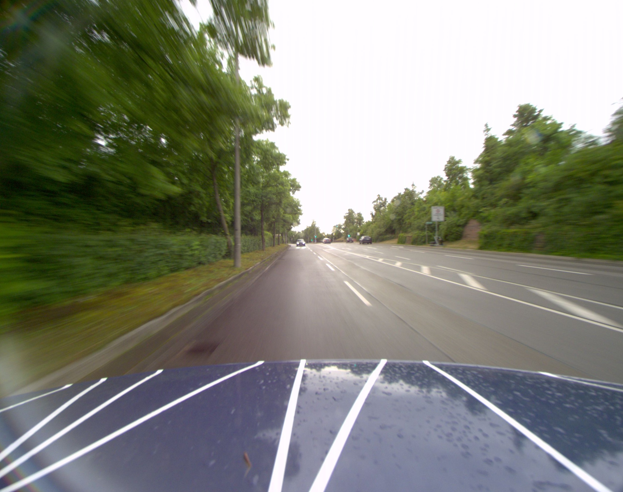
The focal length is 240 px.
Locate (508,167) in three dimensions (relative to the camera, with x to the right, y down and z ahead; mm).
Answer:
(17998, -7199, 22326)

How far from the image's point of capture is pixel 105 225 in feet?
31.0

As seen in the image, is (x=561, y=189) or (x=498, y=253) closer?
(x=561, y=189)

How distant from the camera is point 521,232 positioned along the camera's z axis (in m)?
15.9

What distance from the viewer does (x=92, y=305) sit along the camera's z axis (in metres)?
4.25

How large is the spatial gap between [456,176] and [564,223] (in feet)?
135

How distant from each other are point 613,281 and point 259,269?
12.8m

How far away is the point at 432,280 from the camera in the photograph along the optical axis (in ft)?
29.3

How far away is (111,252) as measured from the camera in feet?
15.7

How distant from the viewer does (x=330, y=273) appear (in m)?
11.2

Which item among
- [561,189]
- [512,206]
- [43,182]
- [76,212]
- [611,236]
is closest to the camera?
[43,182]

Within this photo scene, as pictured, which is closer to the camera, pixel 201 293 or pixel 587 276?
pixel 201 293

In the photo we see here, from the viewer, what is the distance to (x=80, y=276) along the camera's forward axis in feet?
13.4

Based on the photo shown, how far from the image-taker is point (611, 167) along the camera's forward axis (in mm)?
11659

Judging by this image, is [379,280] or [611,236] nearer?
[379,280]

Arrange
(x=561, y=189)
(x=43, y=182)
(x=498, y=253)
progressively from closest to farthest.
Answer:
(x=43, y=182) < (x=561, y=189) < (x=498, y=253)

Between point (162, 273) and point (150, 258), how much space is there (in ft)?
2.43

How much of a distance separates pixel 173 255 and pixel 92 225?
4.61m

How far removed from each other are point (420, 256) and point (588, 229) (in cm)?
818

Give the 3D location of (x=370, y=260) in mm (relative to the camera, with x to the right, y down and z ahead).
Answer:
(4023, 969, 16589)

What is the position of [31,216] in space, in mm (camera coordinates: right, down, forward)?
(-8039, -847, 6558)

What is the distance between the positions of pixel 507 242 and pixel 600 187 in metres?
5.75

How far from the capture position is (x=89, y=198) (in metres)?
10.1
